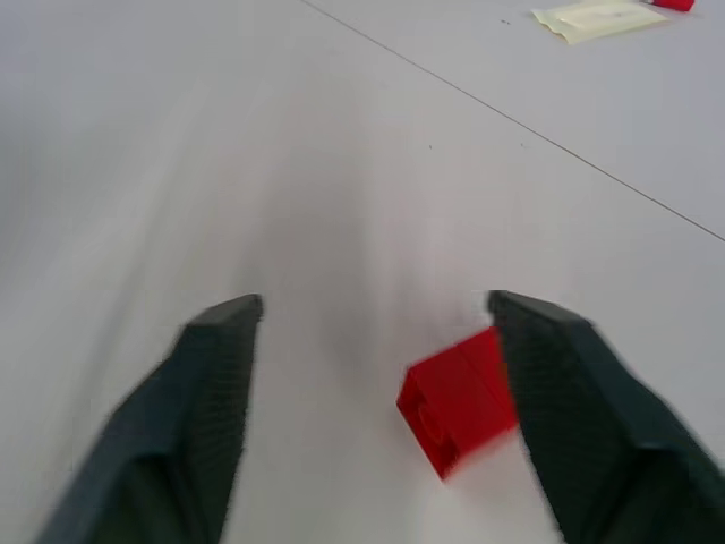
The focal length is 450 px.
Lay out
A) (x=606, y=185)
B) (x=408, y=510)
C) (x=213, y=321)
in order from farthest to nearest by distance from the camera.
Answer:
(x=606, y=185) > (x=408, y=510) > (x=213, y=321)

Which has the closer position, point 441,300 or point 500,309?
point 500,309

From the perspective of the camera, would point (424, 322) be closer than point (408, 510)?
No

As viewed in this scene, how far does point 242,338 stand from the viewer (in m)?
0.088

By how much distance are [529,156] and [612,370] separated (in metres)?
0.229

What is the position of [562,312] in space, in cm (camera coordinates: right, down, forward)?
(3.8, 0.8, 8.2)

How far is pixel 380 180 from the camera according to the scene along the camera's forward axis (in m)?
0.248

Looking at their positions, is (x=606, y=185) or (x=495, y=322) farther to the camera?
(x=606, y=185)

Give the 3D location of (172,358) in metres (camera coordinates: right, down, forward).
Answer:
(-0.029, 0.014, 0.069)

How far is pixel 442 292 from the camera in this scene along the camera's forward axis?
0.660 ft

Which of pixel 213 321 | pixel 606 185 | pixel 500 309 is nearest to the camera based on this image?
pixel 213 321

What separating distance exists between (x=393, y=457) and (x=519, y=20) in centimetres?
39.2

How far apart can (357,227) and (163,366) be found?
16.4 cm

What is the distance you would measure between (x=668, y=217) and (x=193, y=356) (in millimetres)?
264

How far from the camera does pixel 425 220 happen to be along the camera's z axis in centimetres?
23.0

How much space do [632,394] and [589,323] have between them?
16 millimetres

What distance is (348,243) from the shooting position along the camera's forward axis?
21.8 centimetres

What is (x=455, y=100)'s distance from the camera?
0.303 meters

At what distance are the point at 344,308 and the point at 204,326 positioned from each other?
0.383 feet

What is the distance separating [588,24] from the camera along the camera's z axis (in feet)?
1.258

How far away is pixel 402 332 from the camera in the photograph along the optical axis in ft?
0.605

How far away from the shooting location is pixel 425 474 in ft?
0.455

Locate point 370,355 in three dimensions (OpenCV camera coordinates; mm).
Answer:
(6, 33, 173)
